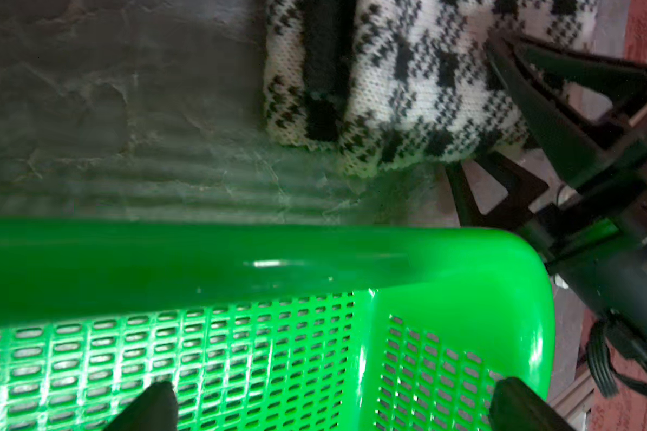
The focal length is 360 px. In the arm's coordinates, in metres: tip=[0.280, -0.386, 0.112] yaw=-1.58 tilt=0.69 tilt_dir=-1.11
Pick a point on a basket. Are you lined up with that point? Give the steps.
Basket: pixel (333, 343)
Where the gripper would land, going straight down: (211, 271)
Error right in the picture ≈ 0.060 m
Error up in the picture ≈ -0.050 m
Picture right, in the arm's axes = (cos(yaw), sin(yaw)) = (cos(-1.58), sin(-1.58)) = (-0.009, -1.000)
Picture up, in the arm's axes = (-sin(yaw), cos(yaw)) = (1.000, -0.009)
Move = error right × picture right + error up × picture up = 0.060 × (-0.009, -1.000) + (-0.050) × (1.000, -0.009) = (-0.051, -0.060) m
Goal = tip + move = (0.280, -0.386) + (-0.051, -0.060) = (0.229, -0.446) m
Length of the move = √((-0.051)² + (-0.060)²) = 0.079 m
Lined up (within 0.02 m)? 0.079 ≥ 0.02, so no
